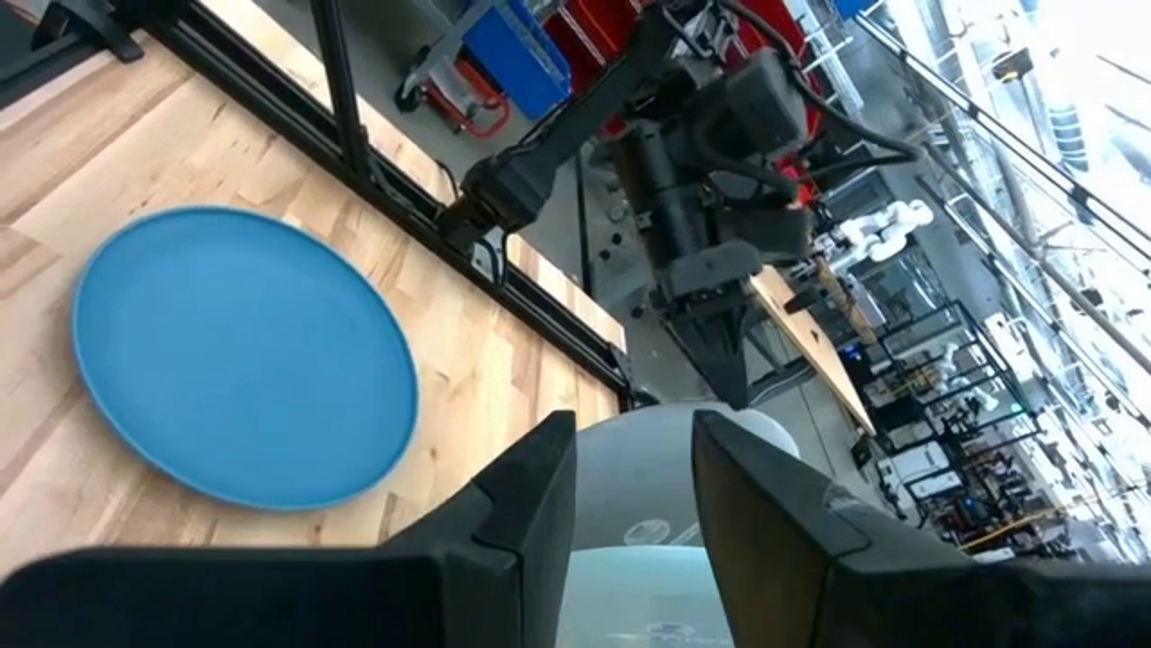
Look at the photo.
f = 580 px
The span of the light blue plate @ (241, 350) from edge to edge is 26 centimetres.
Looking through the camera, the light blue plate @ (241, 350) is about 45 centimetres away.
